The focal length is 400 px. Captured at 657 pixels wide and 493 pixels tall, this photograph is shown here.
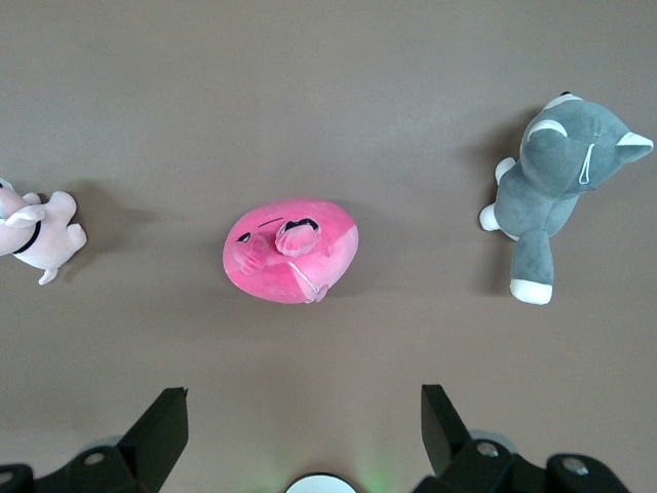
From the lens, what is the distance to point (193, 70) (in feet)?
1.947

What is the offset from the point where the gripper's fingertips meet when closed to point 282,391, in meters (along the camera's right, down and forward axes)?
(-0.073, 0.190, 0.525)

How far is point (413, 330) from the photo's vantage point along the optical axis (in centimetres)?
65.9

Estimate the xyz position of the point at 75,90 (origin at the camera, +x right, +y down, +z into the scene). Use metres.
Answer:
(-0.393, -0.242, 0.605)

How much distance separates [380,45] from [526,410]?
2.101 ft

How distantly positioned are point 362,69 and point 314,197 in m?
0.203

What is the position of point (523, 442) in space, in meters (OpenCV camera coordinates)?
(0.337, 0.340, 0.690)

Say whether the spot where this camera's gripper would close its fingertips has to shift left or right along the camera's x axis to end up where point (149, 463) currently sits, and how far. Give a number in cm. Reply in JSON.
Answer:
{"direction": "left", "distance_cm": 4.4}

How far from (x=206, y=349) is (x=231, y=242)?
268 mm

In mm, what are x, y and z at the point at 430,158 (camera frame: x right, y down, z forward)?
(152, -136, 605)

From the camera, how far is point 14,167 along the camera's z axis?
0.632 meters

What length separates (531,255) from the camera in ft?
1.722

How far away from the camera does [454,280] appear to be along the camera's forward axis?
2.099 feet

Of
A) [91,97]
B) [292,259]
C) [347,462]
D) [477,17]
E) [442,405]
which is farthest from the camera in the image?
[347,462]

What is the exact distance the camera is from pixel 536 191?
0.514 meters

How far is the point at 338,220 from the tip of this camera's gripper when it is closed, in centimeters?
38.5

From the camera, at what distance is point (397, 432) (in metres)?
0.696

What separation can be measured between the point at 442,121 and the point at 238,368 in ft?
1.712

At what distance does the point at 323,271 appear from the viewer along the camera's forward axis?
1.695 ft

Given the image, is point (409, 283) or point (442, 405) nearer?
point (442, 405)

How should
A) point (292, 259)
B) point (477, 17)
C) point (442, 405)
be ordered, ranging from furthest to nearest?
point (477, 17), point (292, 259), point (442, 405)

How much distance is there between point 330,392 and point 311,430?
3.22 inches

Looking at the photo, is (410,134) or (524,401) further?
(524,401)

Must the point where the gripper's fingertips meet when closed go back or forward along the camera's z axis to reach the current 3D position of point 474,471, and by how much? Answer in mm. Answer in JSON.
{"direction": "back", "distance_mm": 68}

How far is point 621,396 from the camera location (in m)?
0.666

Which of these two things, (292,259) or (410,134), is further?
(410,134)

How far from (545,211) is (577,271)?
6.96 inches
